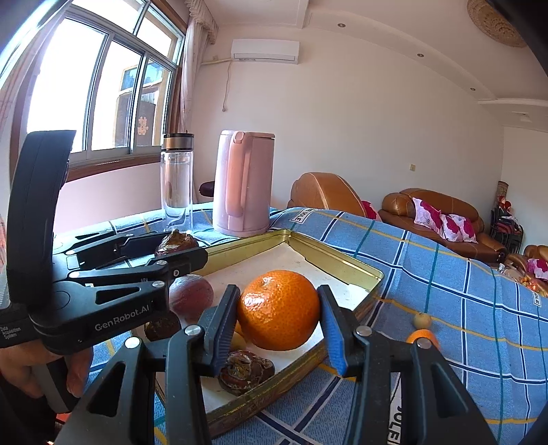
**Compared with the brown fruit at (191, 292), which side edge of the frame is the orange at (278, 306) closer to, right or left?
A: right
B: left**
A: right

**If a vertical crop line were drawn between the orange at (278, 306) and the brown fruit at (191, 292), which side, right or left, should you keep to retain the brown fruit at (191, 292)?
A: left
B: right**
A: left

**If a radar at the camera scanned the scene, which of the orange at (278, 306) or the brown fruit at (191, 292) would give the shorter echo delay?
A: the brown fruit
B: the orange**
B: the orange

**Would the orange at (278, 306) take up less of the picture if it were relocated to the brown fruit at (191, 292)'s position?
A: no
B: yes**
B: yes

